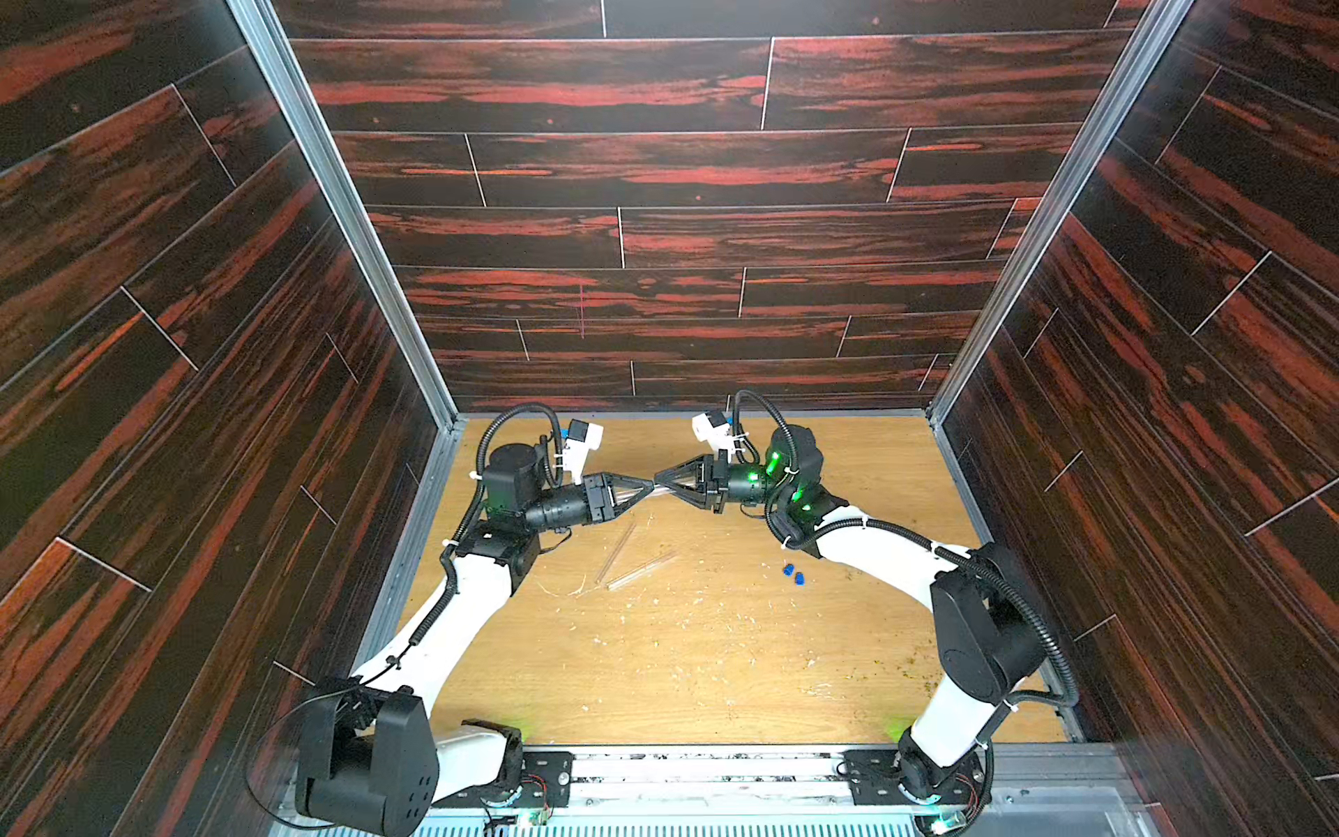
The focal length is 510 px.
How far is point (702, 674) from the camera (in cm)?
84.9
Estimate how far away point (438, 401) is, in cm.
119.4
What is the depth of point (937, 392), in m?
1.202
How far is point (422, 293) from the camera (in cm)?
100.4
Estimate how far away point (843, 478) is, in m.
1.108
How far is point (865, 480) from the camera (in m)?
1.104
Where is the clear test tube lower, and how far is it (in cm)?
(668, 559), 97.8 cm
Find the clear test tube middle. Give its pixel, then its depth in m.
(628, 533), 1.010 m
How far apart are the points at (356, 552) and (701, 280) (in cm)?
79.7
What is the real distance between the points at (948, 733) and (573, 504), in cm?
52.9
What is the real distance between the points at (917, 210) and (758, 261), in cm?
27.4
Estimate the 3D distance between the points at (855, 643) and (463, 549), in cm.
66.9
